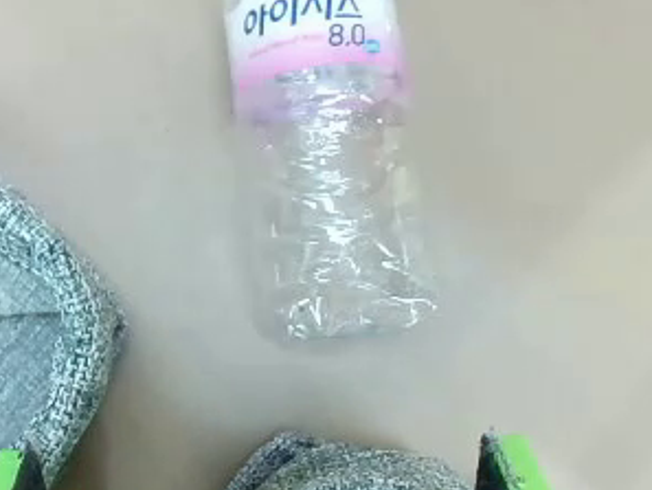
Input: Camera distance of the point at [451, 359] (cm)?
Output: About 27.3 cm.
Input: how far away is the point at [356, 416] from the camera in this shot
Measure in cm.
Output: About 26.2 cm.
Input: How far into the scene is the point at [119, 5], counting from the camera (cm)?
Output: About 26.2 cm.
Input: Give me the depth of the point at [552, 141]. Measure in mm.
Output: About 295 mm.
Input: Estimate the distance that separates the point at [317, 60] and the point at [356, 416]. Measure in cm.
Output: About 11.7 cm.
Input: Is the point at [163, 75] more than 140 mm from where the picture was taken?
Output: Yes.
